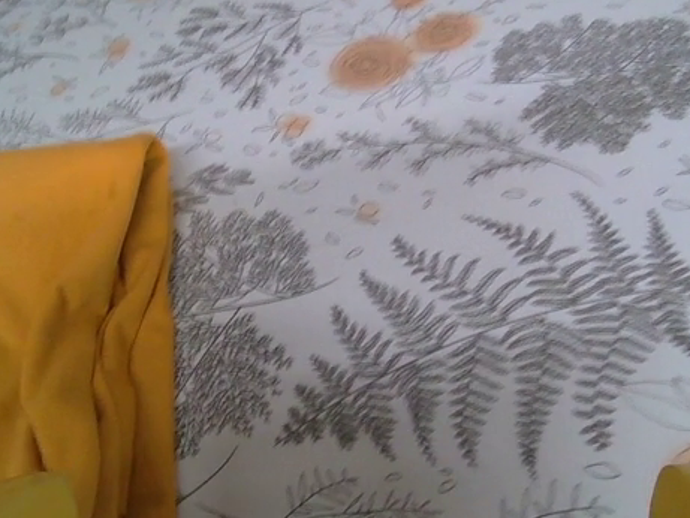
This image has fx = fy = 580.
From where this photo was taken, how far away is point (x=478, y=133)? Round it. 25 centimetres
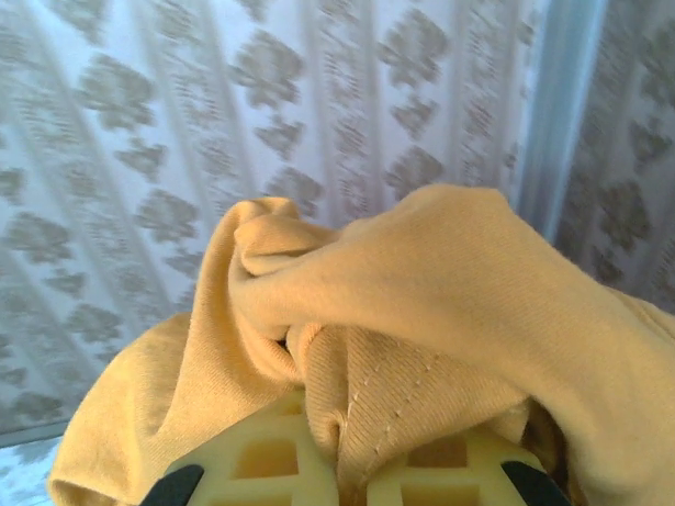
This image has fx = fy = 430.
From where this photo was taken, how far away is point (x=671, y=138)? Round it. 32 centimetres
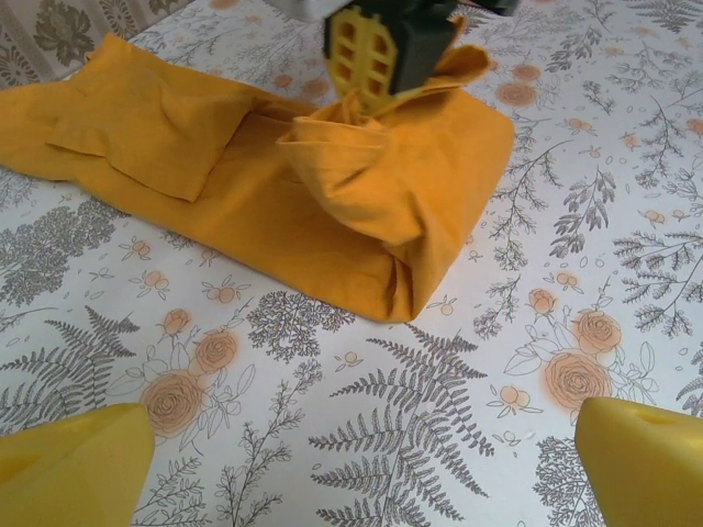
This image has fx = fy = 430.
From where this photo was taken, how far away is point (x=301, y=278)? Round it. 31 centimetres
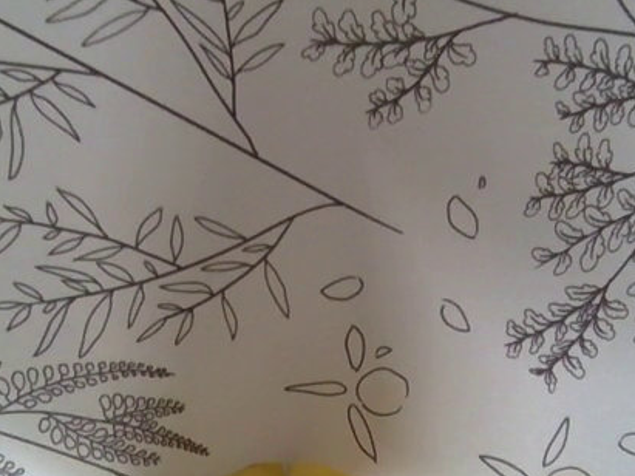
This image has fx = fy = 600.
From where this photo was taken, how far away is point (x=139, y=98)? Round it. 8 centimetres
